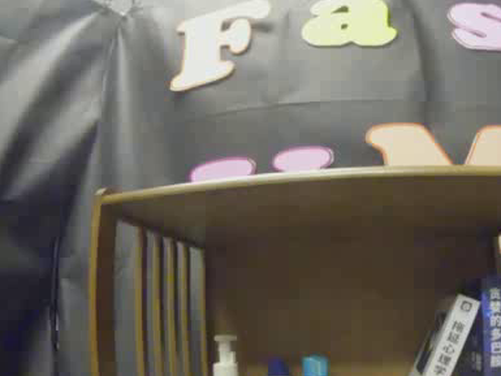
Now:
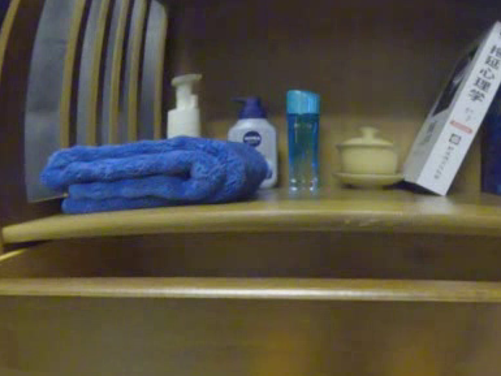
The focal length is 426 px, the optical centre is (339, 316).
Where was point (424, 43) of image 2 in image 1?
[412, 292]
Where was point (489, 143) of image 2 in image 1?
out of view
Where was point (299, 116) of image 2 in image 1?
out of view
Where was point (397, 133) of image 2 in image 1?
out of view
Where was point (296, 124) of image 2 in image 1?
out of view
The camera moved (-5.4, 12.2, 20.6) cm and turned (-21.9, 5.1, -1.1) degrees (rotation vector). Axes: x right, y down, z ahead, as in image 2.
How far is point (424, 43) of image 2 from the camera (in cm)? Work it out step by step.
Match in image 1: (412, 292)
Lens distortion: too large to triangulate
Depth by eye ≈ 47.9 cm
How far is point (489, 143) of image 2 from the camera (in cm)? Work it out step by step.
Match in image 1: out of view, so can't triangulate
Depth by eye ≈ 49.3 cm
